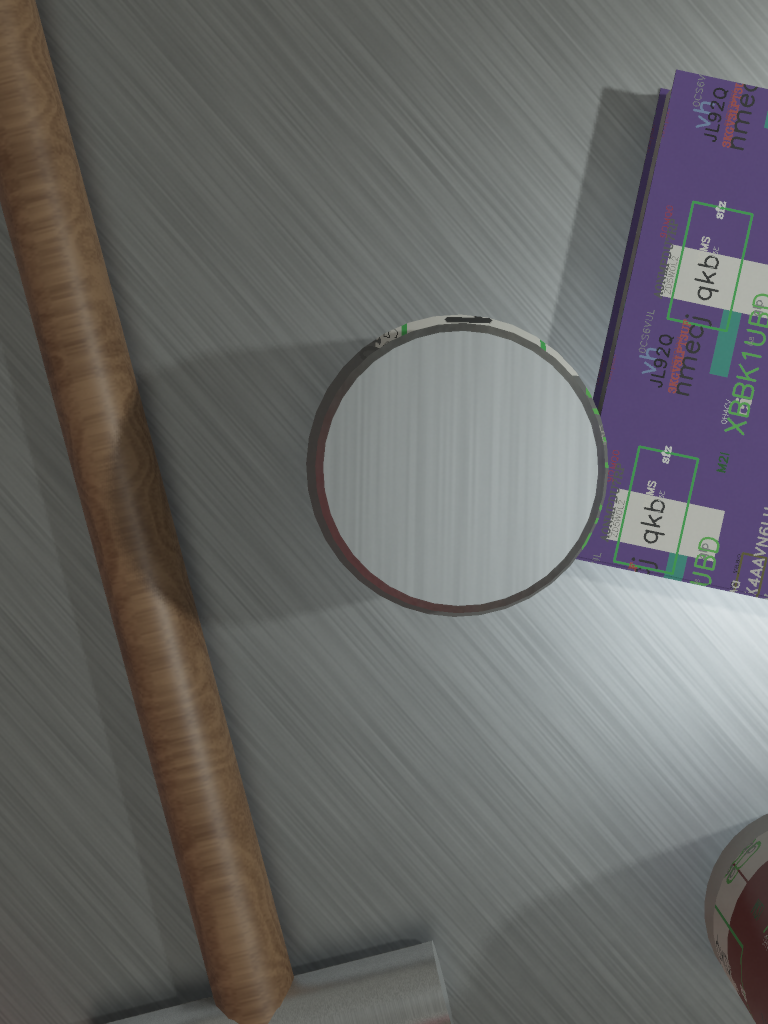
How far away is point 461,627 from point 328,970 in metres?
0.110

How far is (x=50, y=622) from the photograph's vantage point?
522 mm

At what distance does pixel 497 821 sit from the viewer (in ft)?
1.722

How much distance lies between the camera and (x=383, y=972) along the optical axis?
506 mm

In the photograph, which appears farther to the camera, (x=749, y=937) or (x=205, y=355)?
(x=205, y=355)

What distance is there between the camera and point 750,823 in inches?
20.64

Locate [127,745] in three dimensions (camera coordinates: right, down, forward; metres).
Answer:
(-0.078, 0.071, 0.524)

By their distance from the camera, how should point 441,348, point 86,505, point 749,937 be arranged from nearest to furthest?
1. point 441,348
2. point 749,937
3. point 86,505

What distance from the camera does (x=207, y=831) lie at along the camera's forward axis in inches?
19.66

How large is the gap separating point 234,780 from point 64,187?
17.9cm

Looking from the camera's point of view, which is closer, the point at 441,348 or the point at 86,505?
the point at 441,348

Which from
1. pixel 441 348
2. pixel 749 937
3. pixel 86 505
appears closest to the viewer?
pixel 441 348

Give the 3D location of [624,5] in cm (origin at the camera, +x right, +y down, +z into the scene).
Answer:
(7.1, -15.0, 51.1)

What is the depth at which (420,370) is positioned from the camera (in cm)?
40.8

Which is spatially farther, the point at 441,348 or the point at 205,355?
the point at 205,355

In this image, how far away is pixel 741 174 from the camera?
48.6 cm

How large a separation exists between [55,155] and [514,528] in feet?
0.599

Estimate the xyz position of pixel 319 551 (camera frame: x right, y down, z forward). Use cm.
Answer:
(-2.0, 1.2, 52.0)

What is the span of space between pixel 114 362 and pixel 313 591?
0.299 ft

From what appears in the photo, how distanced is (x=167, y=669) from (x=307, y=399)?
0.299ft

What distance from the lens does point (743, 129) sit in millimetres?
485

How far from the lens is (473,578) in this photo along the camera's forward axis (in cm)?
41.1

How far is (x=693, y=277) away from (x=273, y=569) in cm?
15.1
